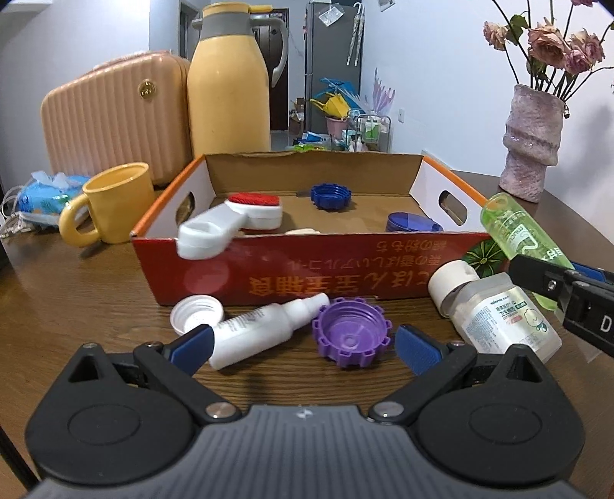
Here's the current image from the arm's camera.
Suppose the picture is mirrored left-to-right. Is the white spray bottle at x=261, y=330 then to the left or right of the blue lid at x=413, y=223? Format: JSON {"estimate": "right"}
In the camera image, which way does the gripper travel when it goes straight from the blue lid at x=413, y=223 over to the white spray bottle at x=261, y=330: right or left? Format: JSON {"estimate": "left"}
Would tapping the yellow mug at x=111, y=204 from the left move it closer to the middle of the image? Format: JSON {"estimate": "yes"}
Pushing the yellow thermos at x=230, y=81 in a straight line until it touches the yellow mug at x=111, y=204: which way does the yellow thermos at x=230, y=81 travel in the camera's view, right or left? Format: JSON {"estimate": "left"}
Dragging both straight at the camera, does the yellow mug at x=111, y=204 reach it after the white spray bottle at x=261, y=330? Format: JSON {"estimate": "yes"}
